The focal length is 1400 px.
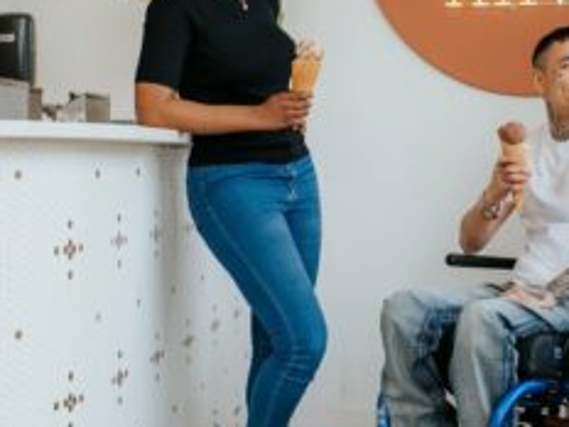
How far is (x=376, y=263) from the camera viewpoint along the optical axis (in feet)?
15.6

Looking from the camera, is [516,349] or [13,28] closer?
[516,349]

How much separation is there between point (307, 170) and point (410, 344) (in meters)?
0.50

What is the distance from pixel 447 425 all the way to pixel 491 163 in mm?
1566

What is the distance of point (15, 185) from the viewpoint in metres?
2.61

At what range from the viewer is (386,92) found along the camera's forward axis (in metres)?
4.72

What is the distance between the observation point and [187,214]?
371 cm

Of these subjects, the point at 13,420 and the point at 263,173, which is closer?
the point at 13,420

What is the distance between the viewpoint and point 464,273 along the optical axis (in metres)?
4.71

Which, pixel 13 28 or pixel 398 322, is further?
pixel 13 28

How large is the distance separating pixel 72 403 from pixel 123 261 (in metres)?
0.40

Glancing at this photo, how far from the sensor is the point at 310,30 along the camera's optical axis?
476 centimetres

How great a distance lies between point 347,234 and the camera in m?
4.76

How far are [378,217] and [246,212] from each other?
5.09 ft

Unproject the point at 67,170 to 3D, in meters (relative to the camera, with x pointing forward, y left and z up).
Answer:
(2.76, 0.42, 0.08)

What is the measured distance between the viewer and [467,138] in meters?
4.68

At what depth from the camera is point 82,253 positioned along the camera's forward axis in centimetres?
284

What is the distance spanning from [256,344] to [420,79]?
58.4 inches

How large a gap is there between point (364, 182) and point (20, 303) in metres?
2.26

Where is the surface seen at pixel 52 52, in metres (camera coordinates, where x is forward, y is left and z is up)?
(4.92, 0.79, 0.56)

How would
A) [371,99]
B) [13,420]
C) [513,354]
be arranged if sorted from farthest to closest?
[371,99]
[513,354]
[13,420]

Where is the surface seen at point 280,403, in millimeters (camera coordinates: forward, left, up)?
(3329, 7, -447)

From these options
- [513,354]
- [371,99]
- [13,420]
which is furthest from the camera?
[371,99]
